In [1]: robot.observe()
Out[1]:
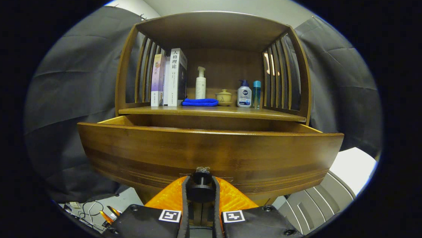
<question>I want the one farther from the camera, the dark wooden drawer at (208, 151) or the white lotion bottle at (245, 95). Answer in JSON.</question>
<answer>{"estimate": "white lotion bottle"}</answer>
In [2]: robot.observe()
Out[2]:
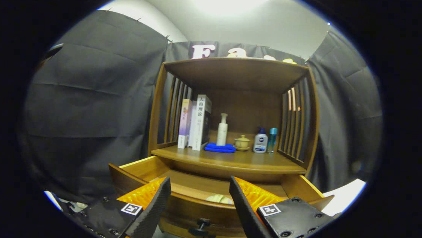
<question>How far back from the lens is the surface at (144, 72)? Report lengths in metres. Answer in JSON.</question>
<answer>{"estimate_m": 0.975}</answer>
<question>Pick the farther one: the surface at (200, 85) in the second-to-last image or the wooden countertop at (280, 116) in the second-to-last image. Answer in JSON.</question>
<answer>{"estimate": "surface at (200, 85) in the second-to-last image"}</answer>
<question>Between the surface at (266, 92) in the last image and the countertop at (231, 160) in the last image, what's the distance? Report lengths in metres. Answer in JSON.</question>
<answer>{"estimate_m": 0.486}</answer>
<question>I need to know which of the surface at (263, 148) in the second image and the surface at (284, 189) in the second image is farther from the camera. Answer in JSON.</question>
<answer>{"estimate": "surface at (263, 148) in the second image"}</answer>
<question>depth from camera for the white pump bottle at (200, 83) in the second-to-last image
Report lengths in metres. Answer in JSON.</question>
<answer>{"estimate_m": 0.503}</answer>
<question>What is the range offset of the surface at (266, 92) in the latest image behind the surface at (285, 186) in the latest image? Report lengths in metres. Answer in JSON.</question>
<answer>{"estimate_m": 0.325}</answer>
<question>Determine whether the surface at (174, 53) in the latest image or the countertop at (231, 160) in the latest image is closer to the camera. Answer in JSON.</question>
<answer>{"estimate": "countertop at (231, 160) in the latest image"}</answer>
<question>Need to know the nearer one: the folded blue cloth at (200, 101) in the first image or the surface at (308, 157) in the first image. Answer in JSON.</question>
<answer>{"estimate": "surface at (308, 157) in the first image"}</answer>
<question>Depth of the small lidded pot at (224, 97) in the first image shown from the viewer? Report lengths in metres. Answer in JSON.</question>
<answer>{"estimate_m": 0.521}</answer>
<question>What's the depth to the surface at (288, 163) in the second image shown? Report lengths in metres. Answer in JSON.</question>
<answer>{"estimate_m": 0.356}</answer>
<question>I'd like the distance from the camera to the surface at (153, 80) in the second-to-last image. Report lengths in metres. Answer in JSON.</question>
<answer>{"estimate_m": 0.401}</answer>
